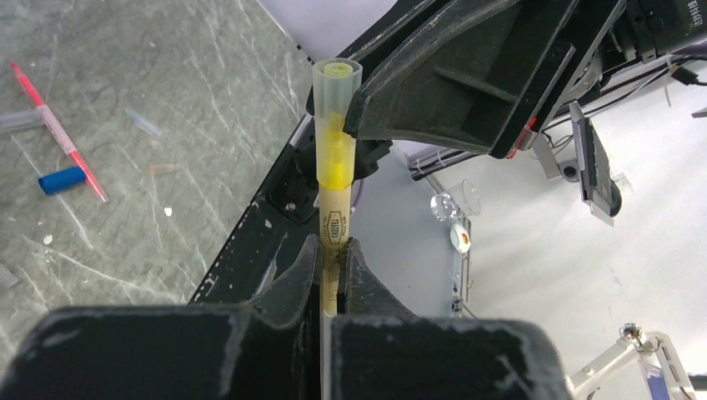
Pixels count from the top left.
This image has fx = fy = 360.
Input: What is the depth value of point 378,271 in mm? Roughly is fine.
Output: 630 millimeters
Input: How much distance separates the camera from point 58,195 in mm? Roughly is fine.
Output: 319 millimeters
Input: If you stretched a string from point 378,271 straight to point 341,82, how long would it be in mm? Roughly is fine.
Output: 555 millimeters
